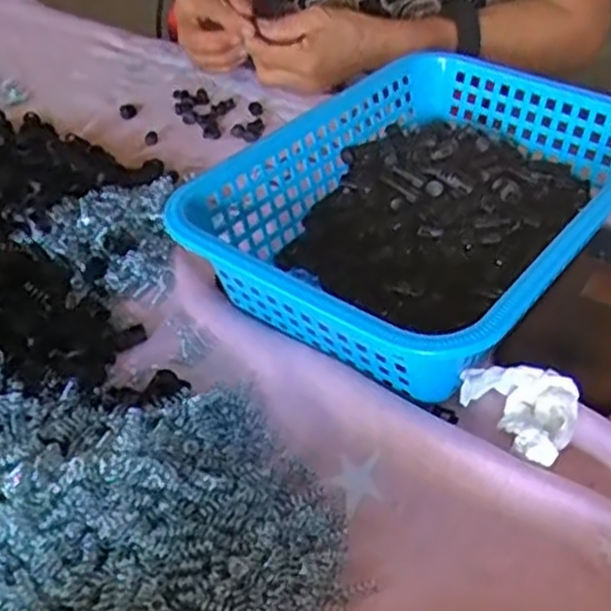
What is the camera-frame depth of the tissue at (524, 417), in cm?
41.0
